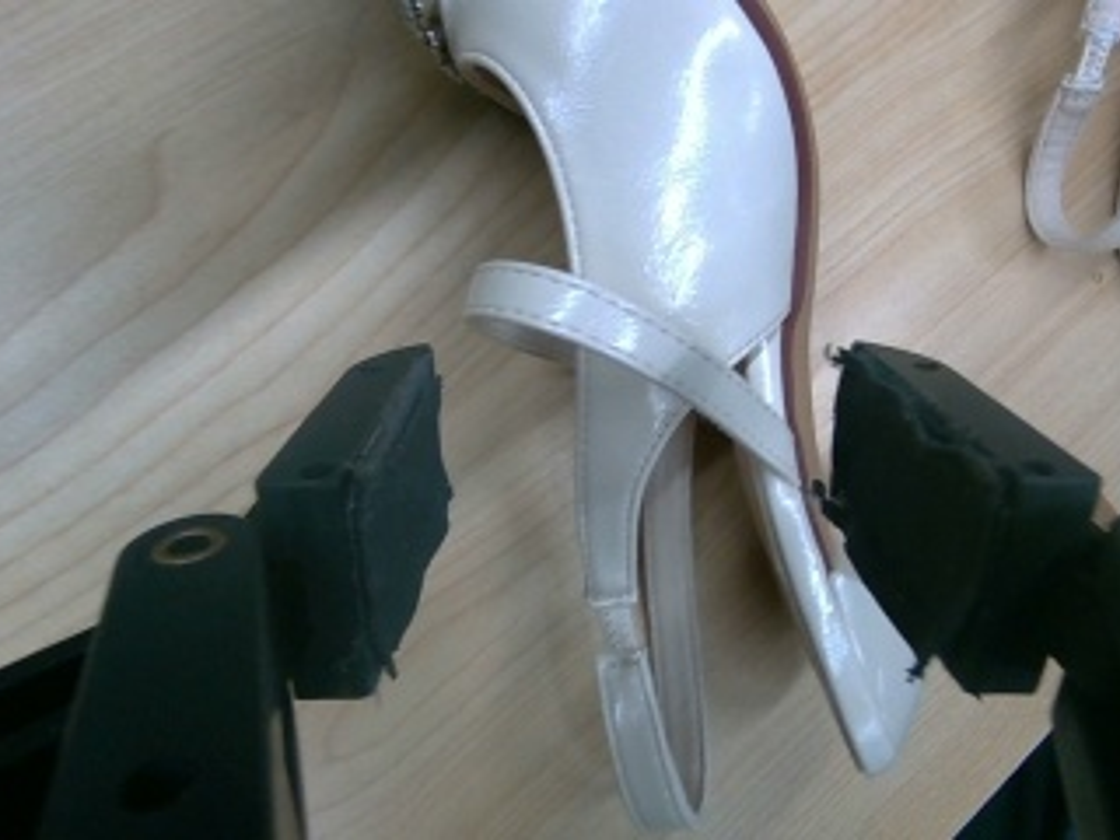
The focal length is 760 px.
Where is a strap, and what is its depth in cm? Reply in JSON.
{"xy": [533, 299], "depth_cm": 11.3}
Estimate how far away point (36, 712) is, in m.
0.067
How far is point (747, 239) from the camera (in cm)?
12.9
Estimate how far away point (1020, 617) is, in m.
0.078
